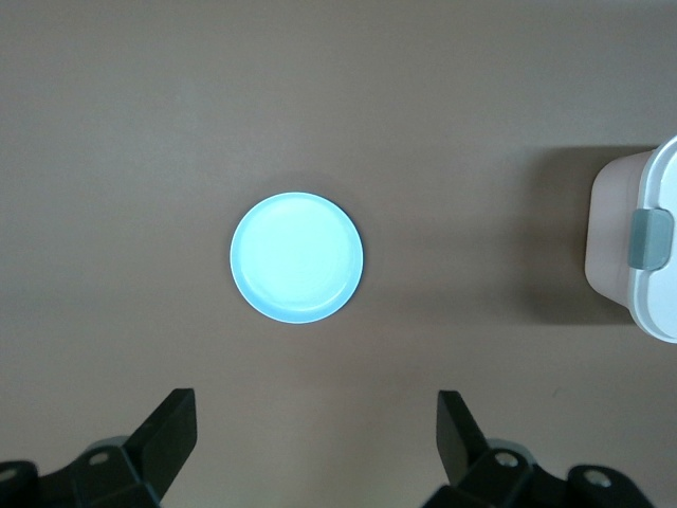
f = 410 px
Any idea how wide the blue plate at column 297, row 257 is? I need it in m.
0.188 m wide.
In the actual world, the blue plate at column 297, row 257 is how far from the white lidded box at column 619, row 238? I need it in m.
0.411 m
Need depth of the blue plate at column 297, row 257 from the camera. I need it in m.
I'd say 0.591 m.
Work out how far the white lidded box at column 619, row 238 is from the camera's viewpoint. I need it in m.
0.489 m from the camera.
